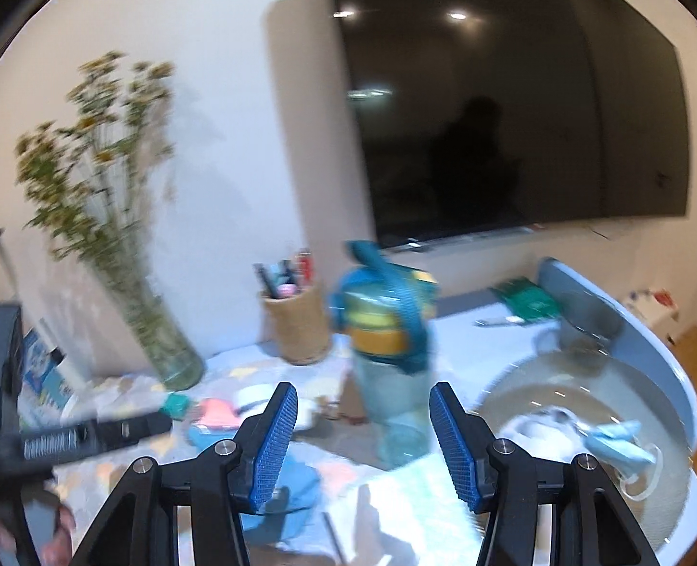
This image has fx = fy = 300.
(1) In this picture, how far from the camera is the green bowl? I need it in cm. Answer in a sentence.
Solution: I don't see the green bowl anywhere in the frame.
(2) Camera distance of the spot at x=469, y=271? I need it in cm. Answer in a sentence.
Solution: I'd estimate 50.7 centimetres.
